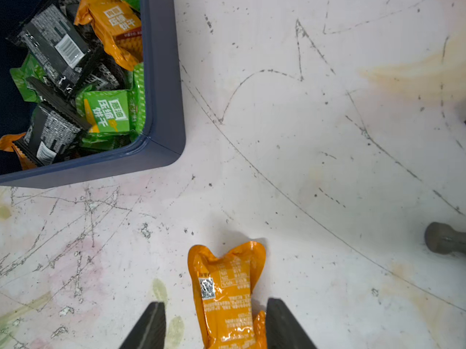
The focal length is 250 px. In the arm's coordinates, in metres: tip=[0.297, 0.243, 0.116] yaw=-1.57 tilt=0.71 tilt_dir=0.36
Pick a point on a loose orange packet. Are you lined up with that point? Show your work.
Loose orange packet: at (226, 301)
Where the gripper would land if lowered straight down: (246, 276)
Error right in the picture ~ -0.014 m
Error up in the picture ~ -0.014 m
Picture right, in the arm's axes = (cos(yaw), sin(yaw)) = (cos(-1.57), sin(-1.57)) = (0.001, -1.000)
Picture up, in the arm's axes = (-sin(yaw), cos(yaw)) = (1.000, 0.001)
Move = error right * picture right + error up * picture up = -0.014 * (0.001, -1.000) + (-0.014) * (1.000, 0.001) = (-0.014, 0.014) m
Target = tip + move = (0.297, 0.243) + (-0.014, 0.014) = (0.283, 0.257) m
Distance to move = sqrt((-0.014)**2 + 0.014**2) = 0.01980 m
Lined up (within 0.02 m)? 0.01980 < 0.02, so yes
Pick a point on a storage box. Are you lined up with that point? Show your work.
Storage box: at (164, 92)
Where the gripper would land if lowered straight down: (246, 276)
Error right in the picture ~ -0.058 m
Error up in the picture ~ 0.126 m
Picture right, in the arm's axes = (cos(yaw), sin(yaw)) = (cos(-1.57), sin(-1.57)) = (0.001, -1.000)
Picture up, in the arm's axes = (-sin(yaw), cos(yaw)) = (1.000, 0.001)
Move = error right * picture right + error up * picture up = -0.058 * (0.001, -1.000) + 0.126 * (1.000, 0.001) = (0.126, 0.058) m
Target = tip + move = (0.297, 0.243) + (0.126, 0.058) = (0.423, 0.301) m
Distance to move = sqrt(0.126**2 + 0.058**2) = 0.139 m
Lined up (within 0.02 m)? 0.139 >= 0.02, so no
